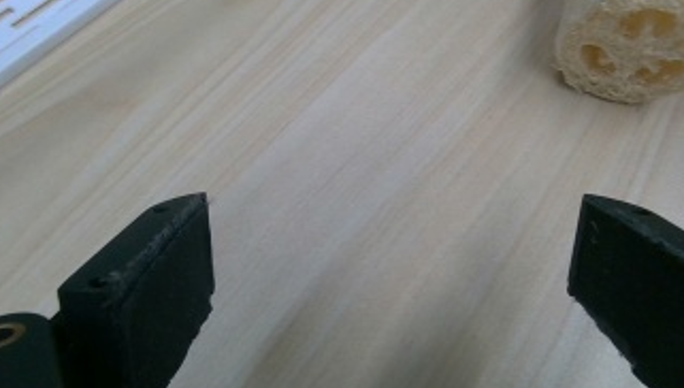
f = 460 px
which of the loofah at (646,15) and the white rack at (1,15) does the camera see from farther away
white rack
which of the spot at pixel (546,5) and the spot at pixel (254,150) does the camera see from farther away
spot at pixel (546,5)
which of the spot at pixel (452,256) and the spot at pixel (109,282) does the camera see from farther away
spot at pixel (452,256)
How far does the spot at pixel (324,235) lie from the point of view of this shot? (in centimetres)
14.2
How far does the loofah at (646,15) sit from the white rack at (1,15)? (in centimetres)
23.0
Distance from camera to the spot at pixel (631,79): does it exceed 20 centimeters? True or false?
false
